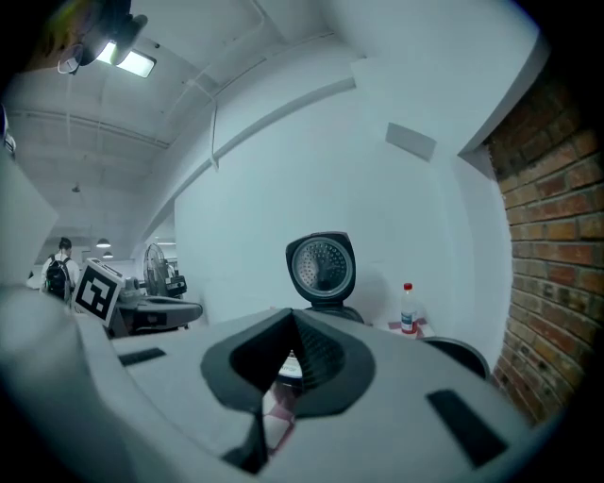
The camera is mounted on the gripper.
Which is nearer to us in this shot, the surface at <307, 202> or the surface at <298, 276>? The surface at <298, 276> is the nearer one.
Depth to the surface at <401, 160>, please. Somewhere near 52.8 centimeters.
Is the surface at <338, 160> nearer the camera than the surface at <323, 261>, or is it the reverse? The surface at <323, 261> is in front.
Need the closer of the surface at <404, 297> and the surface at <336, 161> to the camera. That's the surface at <404, 297>.
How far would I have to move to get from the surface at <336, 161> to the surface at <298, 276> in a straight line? Estimated: 60.3 centimeters.
